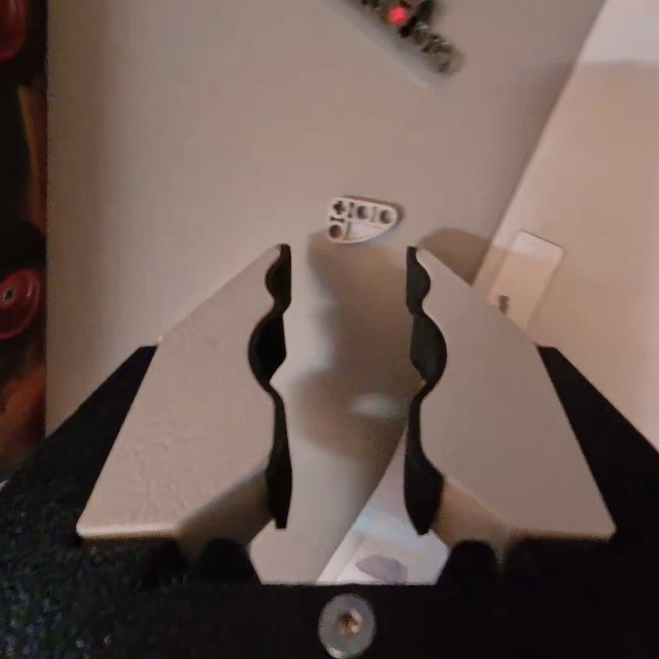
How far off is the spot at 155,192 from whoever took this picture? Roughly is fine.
18 centimeters

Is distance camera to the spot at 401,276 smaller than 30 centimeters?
yes

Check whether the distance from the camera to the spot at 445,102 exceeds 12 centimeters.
yes

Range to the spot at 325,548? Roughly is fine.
19 centimeters

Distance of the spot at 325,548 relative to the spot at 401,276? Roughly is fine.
12 centimeters

